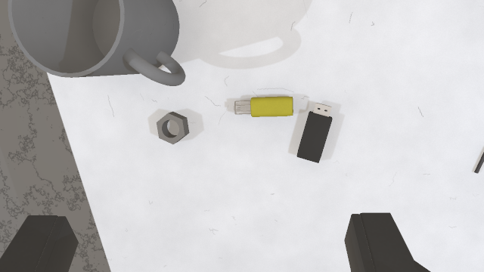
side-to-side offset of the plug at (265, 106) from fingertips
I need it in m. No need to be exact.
right: 0.03 metres
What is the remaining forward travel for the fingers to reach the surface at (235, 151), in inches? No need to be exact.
8 inches
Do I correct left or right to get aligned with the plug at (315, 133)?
right
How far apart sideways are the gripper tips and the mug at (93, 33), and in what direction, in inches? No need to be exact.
left: 5 inches
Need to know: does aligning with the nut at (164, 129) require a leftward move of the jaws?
yep
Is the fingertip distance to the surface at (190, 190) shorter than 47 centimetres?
yep
